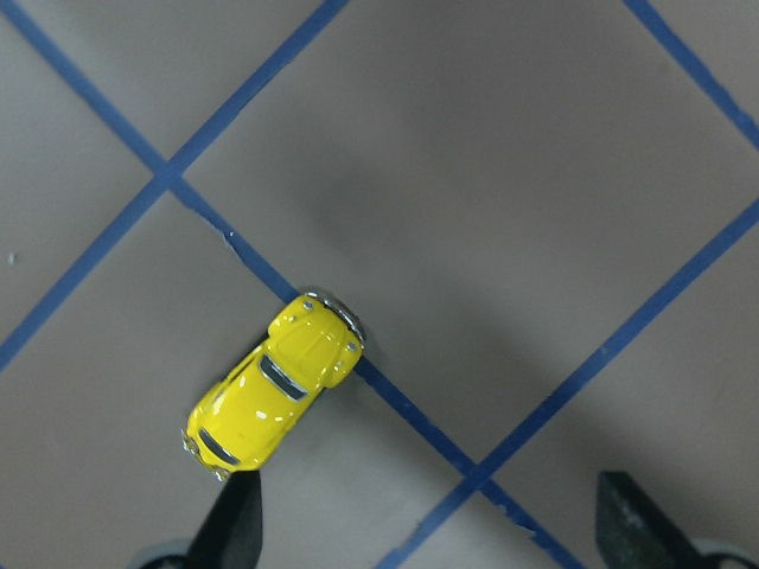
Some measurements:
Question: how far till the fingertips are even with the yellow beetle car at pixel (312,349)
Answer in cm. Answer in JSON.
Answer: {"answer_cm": 12.3}

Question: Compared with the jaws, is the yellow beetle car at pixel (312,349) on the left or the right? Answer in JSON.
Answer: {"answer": "left"}

